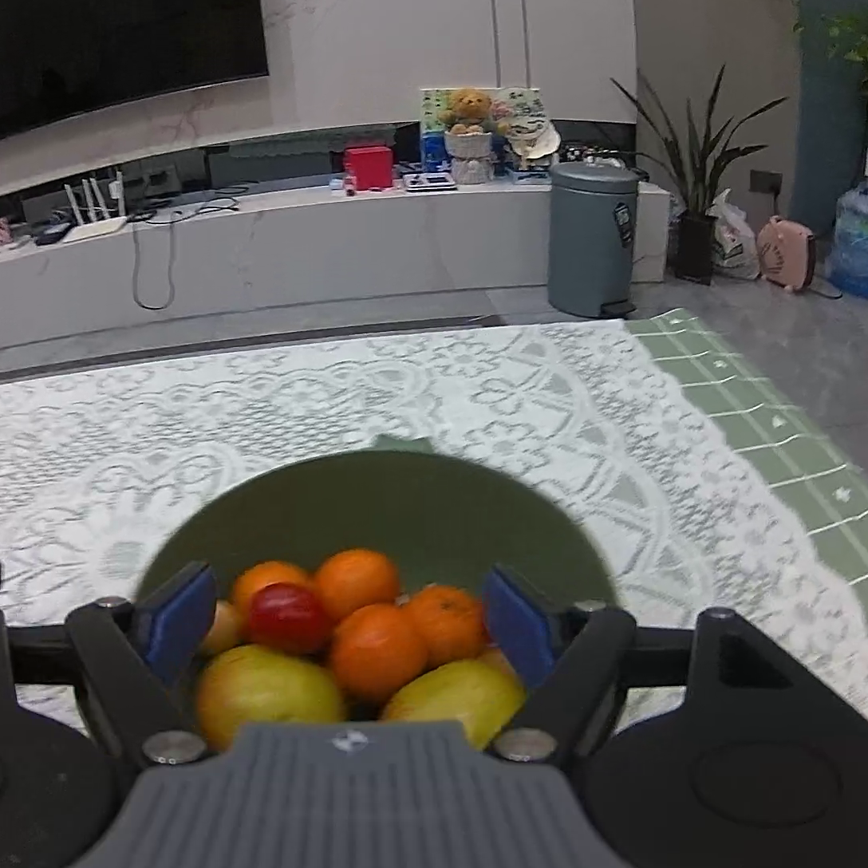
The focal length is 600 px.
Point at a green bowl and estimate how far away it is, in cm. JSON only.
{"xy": [384, 473], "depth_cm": 29.9}
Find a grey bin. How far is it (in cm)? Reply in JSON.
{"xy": [591, 246], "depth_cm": 144.1}
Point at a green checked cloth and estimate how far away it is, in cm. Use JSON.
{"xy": [783, 454], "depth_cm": 37.7}
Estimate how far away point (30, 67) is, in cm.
143.3
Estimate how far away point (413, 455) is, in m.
0.29
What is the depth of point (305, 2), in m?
1.46
